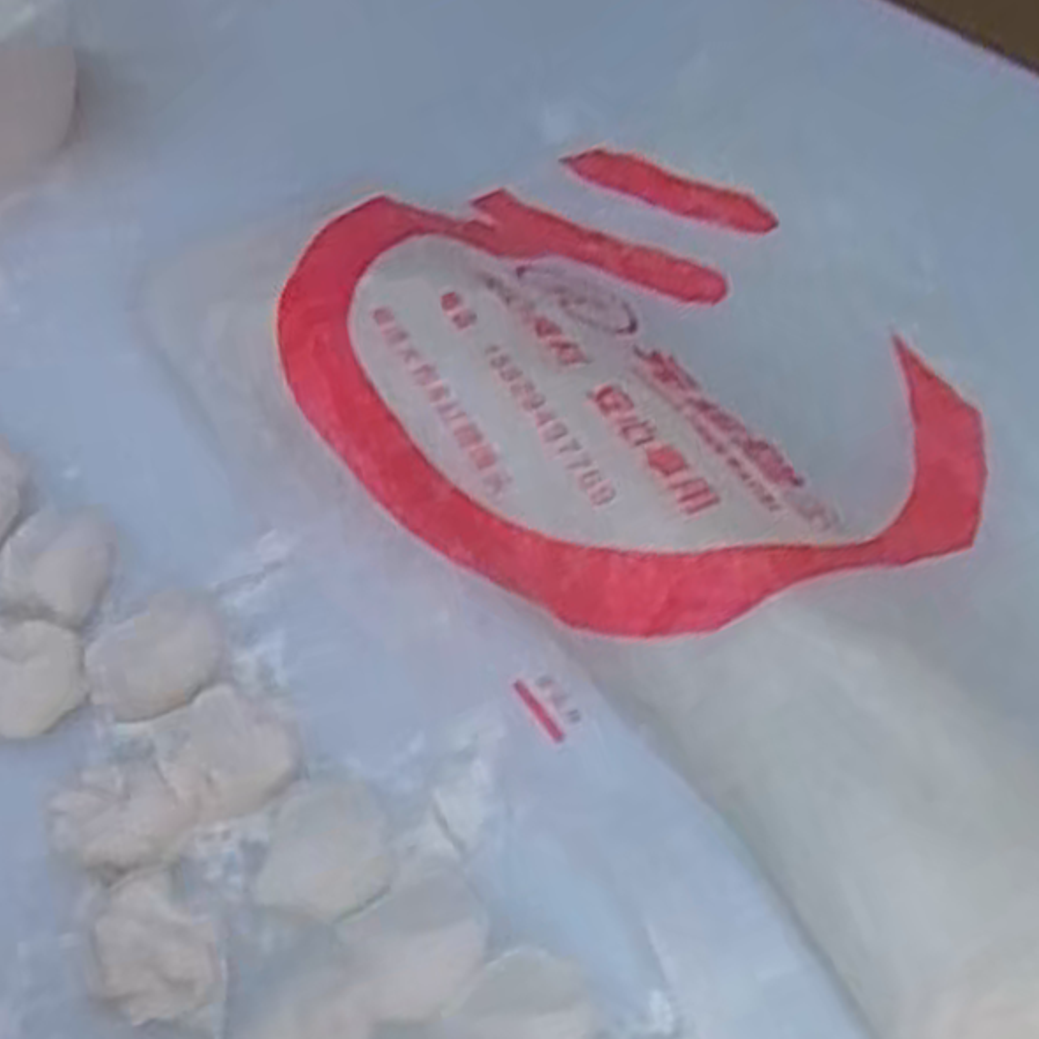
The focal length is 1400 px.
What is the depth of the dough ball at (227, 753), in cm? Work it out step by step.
Endpoints: (174, 793), (282, 711)
True size ≈ 4.5 cm
Apparent size = √((282 - 174)² + (793 - 711)²) = 136 px
Distance from the camera = focal length · true size / apparent size = 1400 · 4.5 / 136 = 46.3 cm
